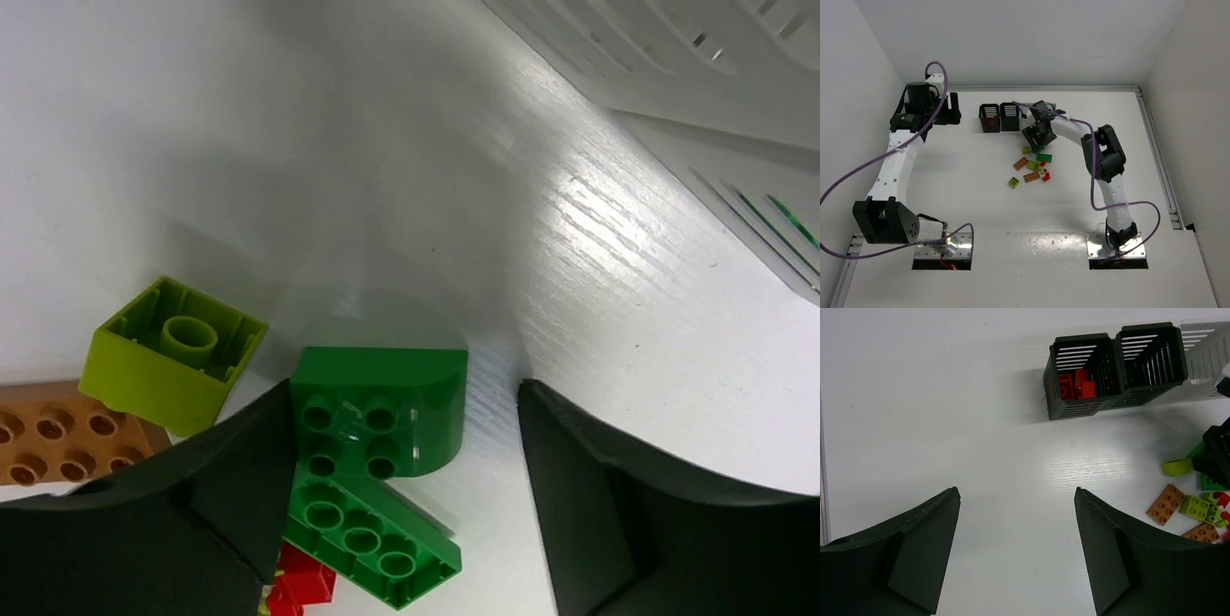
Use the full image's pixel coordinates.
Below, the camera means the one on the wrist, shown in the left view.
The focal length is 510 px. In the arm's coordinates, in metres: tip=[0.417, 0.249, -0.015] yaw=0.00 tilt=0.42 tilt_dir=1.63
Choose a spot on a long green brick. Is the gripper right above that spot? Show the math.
Long green brick: pixel (371, 540)
Where the gripper would land: (410, 387)
Offset right in the image ≈ -0.012 m
Offset up in the image ≈ -0.050 m
Image right, in the arm's axes = (cos(yaw), sin(yaw)) = (cos(0.00), sin(0.00)) = (1.000, 0.000)
Image up, in the arm's axes = (-sin(yaw), cos(yaw)) = (0.000, 1.000)
Move = offset right × image right + offset up × image up = -0.012 × (1.000, 0.000) + (-0.050) × (0.000, 1.000) = (-0.012, -0.050) m
Target = tip + move = (0.417, 0.249) + (-0.012, -0.050) = (0.405, 0.199) m
Distance to move = √((-0.012)² + (-0.050)²) = 0.051 m
Lined up (within 0.02 m)? 0.051 ≥ 0.02, so no
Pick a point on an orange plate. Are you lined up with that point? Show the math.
Orange plate: pixel (64, 444)
Where the gripper would land: (410, 387)
Offset right in the image ≈ -0.104 m
Offset up in the image ≈ -0.016 m
Image right, in the arm's axes = (cos(yaw), sin(yaw)) = (cos(0.00), sin(0.00)) = (1.000, 0.000)
Image up, in the arm's axes = (-sin(yaw), cos(yaw)) = (0.000, 1.000)
Move = offset right × image right + offset up × image up = -0.104 × (1.000, 0.000) + (-0.016) × (0.000, 1.000) = (-0.104, -0.016) m
Target = tip + move = (0.417, 0.249) + (-0.104, -0.016) = (0.313, 0.233) m
Distance to move = √((-0.104)² + (-0.016)²) = 0.105 m
Lined up (within 0.02 m)? 0.105 ≥ 0.02, so no
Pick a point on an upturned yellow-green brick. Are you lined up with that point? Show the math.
Upturned yellow-green brick: pixel (173, 353)
Where the gripper would land: (410, 387)
Offset right in the image ≈ -0.054 m
Offset up in the image ≈ 0.025 m
Image right, in the arm's axes = (cos(yaw), sin(yaw)) = (cos(0.00), sin(0.00)) = (1.000, 0.000)
Image up, in the arm's axes = (-sin(yaw), cos(yaw)) = (0.000, 1.000)
Move = offset right × image right + offset up × image up = -0.054 × (1.000, 0.000) + 0.025 × (0.000, 1.000) = (-0.054, 0.025) m
Target = tip + move = (0.417, 0.249) + (-0.054, 0.025) = (0.363, 0.274) m
Distance to move = √((-0.054)² + 0.025²) = 0.060 m
Lined up (within 0.02 m)? 0.060 ≥ 0.02, so no
